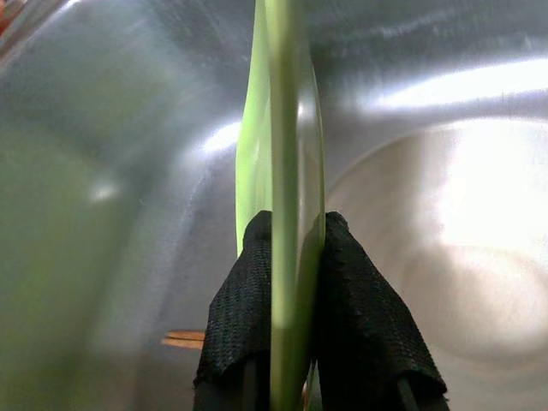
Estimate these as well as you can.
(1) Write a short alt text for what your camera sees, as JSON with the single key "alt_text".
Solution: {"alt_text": "A gripper with black-covered fingers holds a thin light green object over a shiny metal surface."}
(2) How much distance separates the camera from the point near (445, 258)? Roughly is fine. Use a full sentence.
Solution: The distance between the lens and the point near (445, 258) is 0.19 m.
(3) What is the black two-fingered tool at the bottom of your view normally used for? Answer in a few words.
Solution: Gripping and holding objects
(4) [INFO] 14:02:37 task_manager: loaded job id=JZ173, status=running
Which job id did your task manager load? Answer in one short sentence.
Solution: The loaded job id is JZ173.
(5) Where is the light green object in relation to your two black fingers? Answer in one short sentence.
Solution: The light green object is between your two black fingers.
